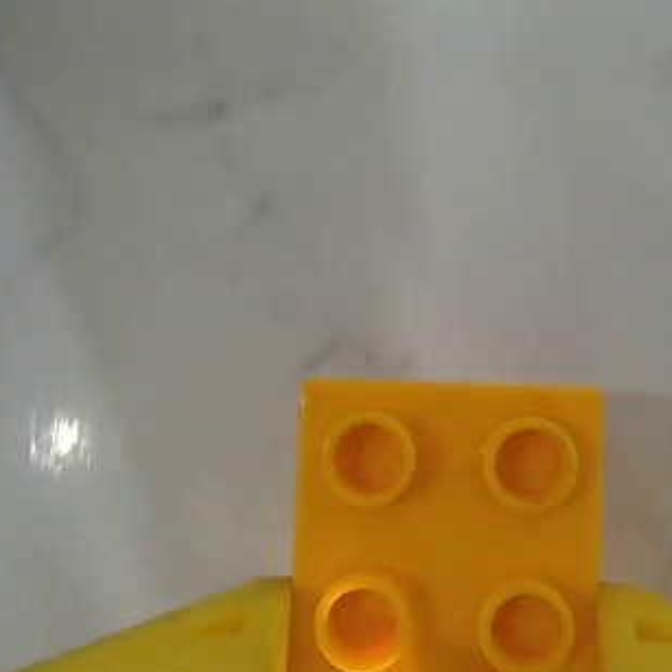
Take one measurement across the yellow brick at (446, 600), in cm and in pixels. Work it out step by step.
Real size: about 3.1 cm
Edges: (293, 599), (599, 601)
Size in pixels = sqrt((599 - 293)^2 + (601 - 599)^2) = 306 px
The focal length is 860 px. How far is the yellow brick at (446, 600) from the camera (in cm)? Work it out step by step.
Distance = focal length * real size / size in pixels = 860 * 3.1 / 306 = 8.7 cm
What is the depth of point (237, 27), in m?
0.125
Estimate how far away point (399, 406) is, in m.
0.089
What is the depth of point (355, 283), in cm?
11.7
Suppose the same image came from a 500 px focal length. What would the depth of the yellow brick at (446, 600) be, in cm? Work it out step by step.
Distance = focal length * real size / size in pixels = 500 * 3.1 / 306 = 5.1 cm
